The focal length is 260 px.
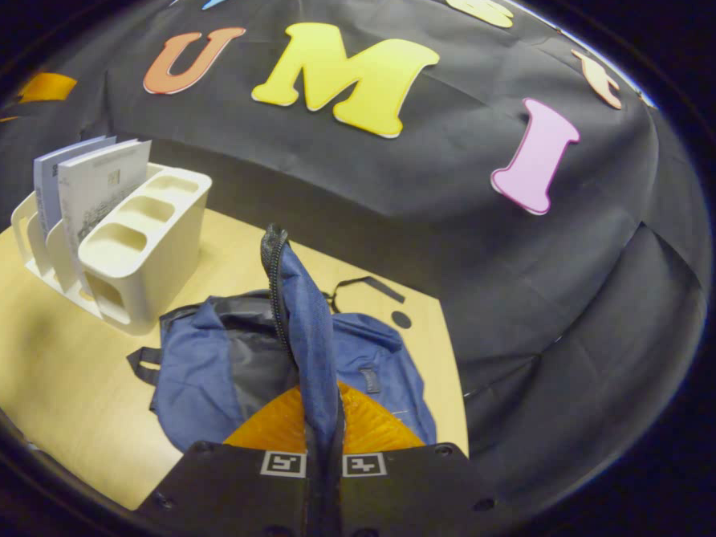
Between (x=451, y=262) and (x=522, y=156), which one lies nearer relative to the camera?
(x=522, y=156)

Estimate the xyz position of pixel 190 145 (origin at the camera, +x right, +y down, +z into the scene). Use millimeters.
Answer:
(-422, -389, 531)

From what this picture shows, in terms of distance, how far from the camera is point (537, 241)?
56.4 centimetres

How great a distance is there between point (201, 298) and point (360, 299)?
336mm

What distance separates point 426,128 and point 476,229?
0.281m

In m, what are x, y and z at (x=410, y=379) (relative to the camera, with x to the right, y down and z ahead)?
(0.086, 0.188, 0.368)

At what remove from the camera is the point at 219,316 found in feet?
1.082

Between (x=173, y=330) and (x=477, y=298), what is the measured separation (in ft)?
2.338

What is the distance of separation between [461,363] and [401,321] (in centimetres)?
39.6

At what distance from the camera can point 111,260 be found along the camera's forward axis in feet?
0.739

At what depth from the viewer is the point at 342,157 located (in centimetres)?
54.0

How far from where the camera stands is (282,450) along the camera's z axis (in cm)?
6.7

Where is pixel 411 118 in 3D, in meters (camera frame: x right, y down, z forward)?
(0.126, -0.366, 0.479)

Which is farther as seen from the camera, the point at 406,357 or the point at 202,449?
the point at 406,357

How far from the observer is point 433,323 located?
629 millimetres

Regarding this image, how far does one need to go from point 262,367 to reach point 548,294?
755 millimetres

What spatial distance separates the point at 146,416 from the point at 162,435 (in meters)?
0.037

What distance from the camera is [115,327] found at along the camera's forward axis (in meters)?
0.273

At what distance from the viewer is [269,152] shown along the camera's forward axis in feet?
1.795

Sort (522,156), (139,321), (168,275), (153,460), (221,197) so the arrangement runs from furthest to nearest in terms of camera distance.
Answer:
(221,197)
(522,156)
(168,275)
(139,321)
(153,460)

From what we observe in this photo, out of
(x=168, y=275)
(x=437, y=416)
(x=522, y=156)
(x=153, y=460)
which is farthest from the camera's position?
(x=522, y=156)

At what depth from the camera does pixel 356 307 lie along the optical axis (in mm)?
561

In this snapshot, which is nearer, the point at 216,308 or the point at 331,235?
the point at 216,308
